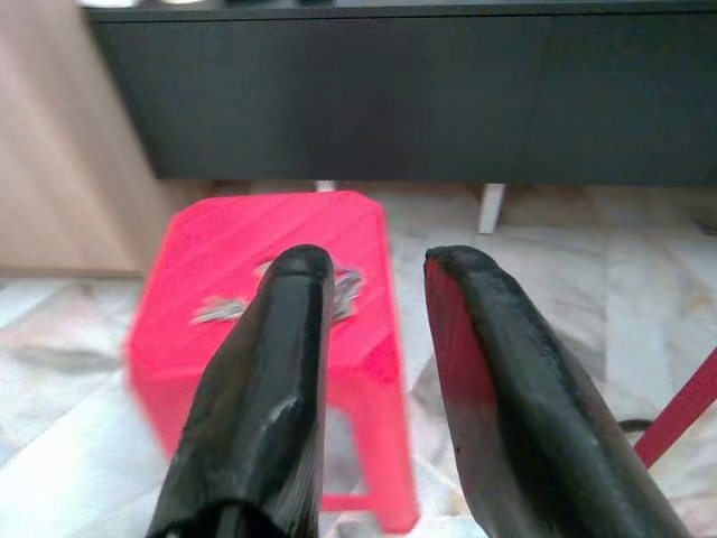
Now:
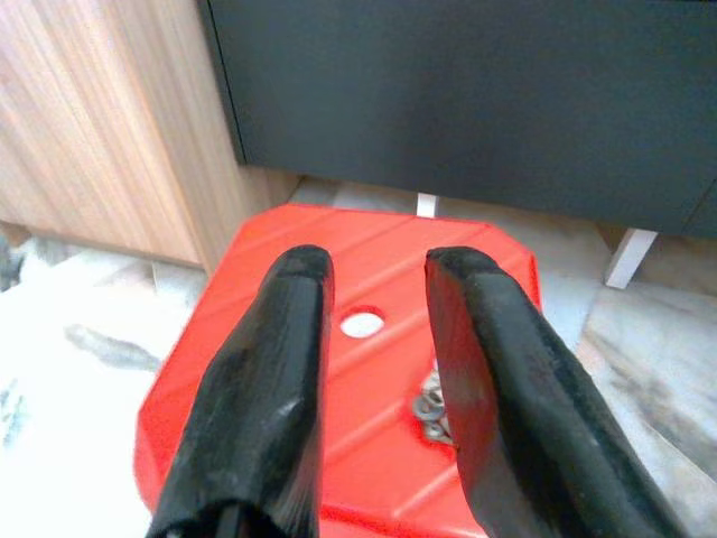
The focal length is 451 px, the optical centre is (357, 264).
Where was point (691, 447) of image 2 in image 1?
hidden
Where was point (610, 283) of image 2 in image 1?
[481, 230]
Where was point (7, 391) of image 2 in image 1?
out of view
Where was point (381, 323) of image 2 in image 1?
hidden
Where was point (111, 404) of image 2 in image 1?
[76, 404]
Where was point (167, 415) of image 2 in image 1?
[156, 335]
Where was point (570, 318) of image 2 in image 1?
hidden
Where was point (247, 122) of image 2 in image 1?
[158, 140]
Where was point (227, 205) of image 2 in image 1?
[152, 215]
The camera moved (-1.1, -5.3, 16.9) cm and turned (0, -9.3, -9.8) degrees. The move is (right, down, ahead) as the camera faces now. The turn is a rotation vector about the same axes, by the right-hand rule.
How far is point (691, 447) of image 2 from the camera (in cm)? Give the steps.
Same point in image 1: hidden, so can't triangulate
Depth by eye ≈ 68.0 cm
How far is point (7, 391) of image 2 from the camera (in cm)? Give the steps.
Same point in image 1: out of view, so can't triangulate
Depth by eye ≈ 77.8 cm
